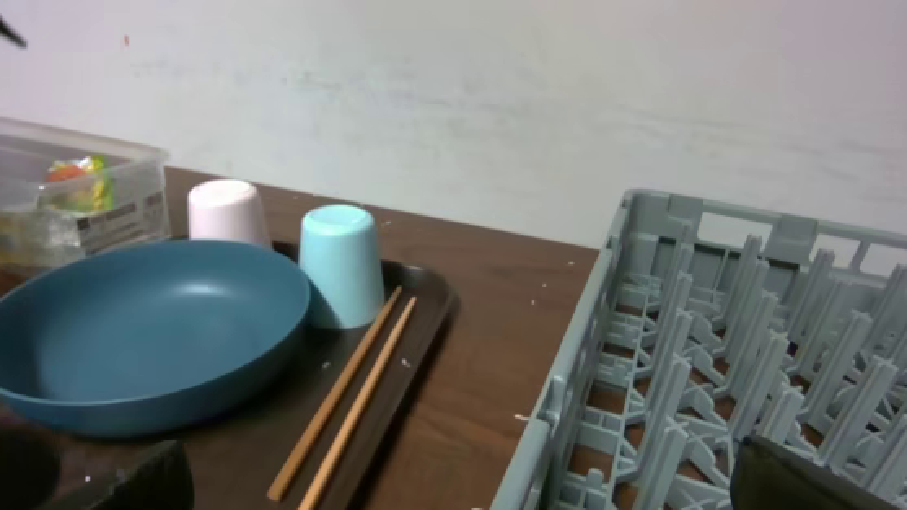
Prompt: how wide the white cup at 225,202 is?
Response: ~6.2 cm

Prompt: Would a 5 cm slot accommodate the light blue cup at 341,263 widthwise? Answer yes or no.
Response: No

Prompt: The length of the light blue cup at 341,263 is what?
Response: ~10.0 cm

